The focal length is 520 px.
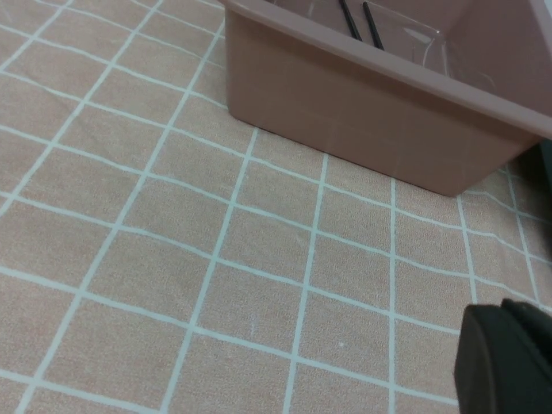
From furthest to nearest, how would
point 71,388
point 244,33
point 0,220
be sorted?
1. point 244,33
2. point 0,220
3. point 71,388

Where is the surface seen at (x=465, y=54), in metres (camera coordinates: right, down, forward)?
(0.166, -0.134, 0.451)

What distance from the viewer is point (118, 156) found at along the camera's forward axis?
275mm

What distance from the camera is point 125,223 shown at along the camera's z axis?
24.8 cm

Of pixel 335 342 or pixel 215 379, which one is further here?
pixel 335 342

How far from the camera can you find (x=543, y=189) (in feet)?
1.248

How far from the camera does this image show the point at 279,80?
11.15 inches

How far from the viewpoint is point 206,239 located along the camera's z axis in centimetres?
25.6

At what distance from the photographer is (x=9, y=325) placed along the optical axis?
0.662 ft

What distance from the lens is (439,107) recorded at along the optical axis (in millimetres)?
269

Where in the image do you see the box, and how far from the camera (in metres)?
(365, 115), 0.289 metres

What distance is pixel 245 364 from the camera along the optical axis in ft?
0.717

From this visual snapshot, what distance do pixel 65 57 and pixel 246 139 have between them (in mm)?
116

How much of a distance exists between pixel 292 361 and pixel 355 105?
141 mm

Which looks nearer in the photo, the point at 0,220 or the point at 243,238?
the point at 0,220

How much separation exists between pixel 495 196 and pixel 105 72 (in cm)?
26.7

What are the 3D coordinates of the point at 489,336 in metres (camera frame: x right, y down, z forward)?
(0.041, 0.025, 0.098)

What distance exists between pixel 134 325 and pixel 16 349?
4.2 cm
